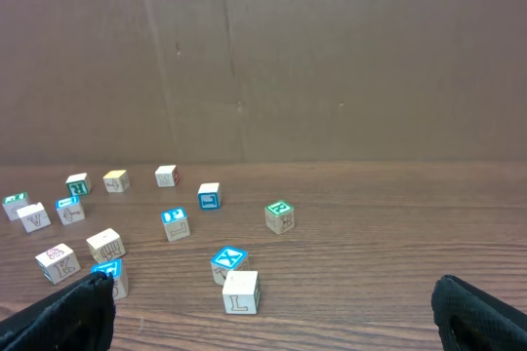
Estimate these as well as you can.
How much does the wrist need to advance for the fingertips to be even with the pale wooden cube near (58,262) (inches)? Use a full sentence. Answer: In the pointing direction, the distance still to close between the jaws and the pale wooden cube near (58,262) is 8.3 in.
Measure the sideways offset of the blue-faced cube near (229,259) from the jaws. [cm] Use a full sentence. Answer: Laterally, the blue-faced cube near (229,259) lies away from the gripper tips by 5.7 cm left.
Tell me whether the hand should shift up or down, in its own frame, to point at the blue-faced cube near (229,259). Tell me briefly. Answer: Shift down.
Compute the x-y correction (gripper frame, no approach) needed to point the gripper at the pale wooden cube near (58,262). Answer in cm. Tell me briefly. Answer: Move 25.8 cm left and 17.1 cm down.
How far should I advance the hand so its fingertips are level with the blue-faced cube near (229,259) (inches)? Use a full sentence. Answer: To be level with the blue-faced cube near (229,259), the gripper must still advance 7.7 in.
